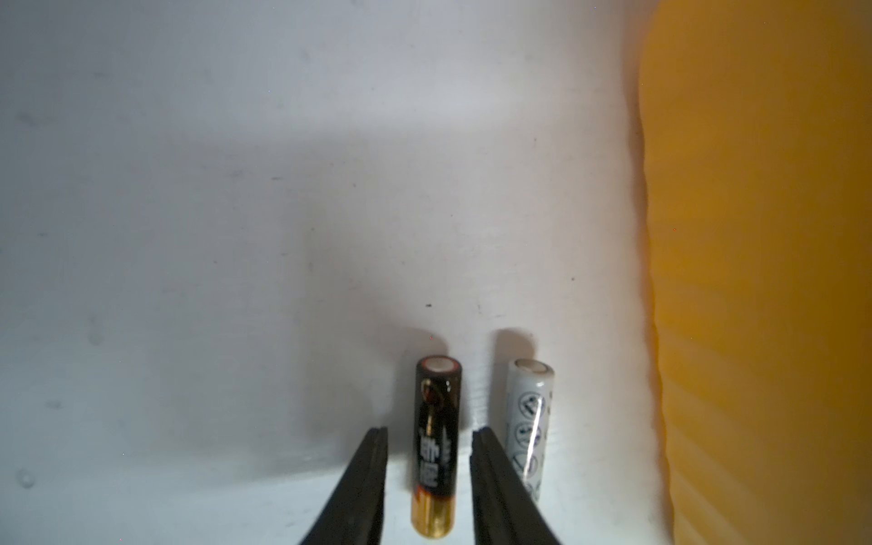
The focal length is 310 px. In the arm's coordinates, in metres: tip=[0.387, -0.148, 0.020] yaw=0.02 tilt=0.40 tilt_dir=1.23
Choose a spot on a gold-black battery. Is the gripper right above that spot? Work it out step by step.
Gold-black battery: at (437, 371)
Spot straight below the gripper: (432, 440)
Gap right in the image ≈ 0.000 m
Gap up in the image ≈ 0.022 m
Image right, in the arm's axes = (cos(yaw), sin(yaw)) = (cos(0.02), sin(0.02)) = (1.000, 0.020)
Image up, in the arm's axes = (-sin(yaw), cos(yaw)) = (-0.020, 1.000)
Move = gap right · image right + gap up · image up = 0.000 · (1.000, 0.020) + 0.022 · (-0.020, 1.000) = (0.000, 0.022) m
Target = tip + move = (0.387, -0.148) + (0.000, 0.022) = (0.387, -0.126) m
Length of the move = √(0.000² + 0.022²) = 0.022 m
Lined up (within 0.02 m)? 0.022 ≥ 0.02, so no
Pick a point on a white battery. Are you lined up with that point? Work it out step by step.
White battery: at (531, 375)
Spot straight below the gripper: (432, 440)
Gap right in the image ≈ 0.028 m
Gap up in the image ≈ 0.020 m
Image right, in the arm's axes = (cos(yaw), sin(yaw)) = (cos(0.02), sin(0.02)) = (1.000, 0.020)
Image up, in the arm's axes = (-sin(yaw), cos(yaw)) = (-0.020, 1.000)
Move = gap right · image right + gap up · image up = 0.028 · (1.000, 0.020) + 0.020 · (-0.020, 1.000) = (0.028, 0.021) m
Target = tip + move = (0.387, -0.148) + (0.028, 0.021) = (0.415, -0.127) m
Length of the move = √(0.028² + 0.021²) = 0.035 m
Lined up (within 0.02 m)? 0.035 ≥ 0.02, so no
